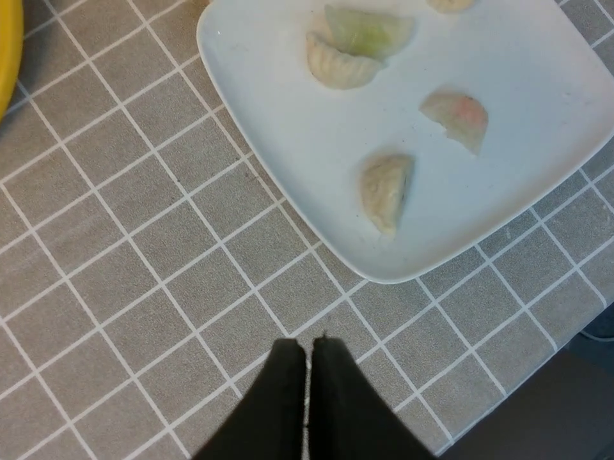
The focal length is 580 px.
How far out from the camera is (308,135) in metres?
0.40

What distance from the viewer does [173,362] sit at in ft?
1.22

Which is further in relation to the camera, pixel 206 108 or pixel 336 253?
pixel 206 108

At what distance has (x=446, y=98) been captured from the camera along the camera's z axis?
0.41 metres

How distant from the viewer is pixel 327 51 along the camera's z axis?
387 mm

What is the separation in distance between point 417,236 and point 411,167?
0.05 meters

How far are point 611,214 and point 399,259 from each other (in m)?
0.16

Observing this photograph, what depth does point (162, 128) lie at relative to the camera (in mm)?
398

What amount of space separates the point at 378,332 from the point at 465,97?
0.577ft

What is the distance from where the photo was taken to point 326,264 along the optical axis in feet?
1.29

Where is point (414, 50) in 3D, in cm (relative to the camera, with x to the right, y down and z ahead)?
(7.7, -12.9, 41.8)

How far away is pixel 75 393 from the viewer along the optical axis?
364 millimetres

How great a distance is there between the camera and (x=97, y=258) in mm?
380

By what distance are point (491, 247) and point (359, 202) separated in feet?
0.32

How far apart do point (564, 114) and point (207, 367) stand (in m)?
0.30

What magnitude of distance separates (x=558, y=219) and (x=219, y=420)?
10.65 inches

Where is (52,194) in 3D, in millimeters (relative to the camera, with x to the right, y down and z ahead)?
(-170, -24, 385)

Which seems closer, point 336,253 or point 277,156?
point 336,253

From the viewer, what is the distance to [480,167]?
0.41m

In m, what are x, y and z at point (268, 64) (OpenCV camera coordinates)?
(-0.027, -0.116, 0.406)
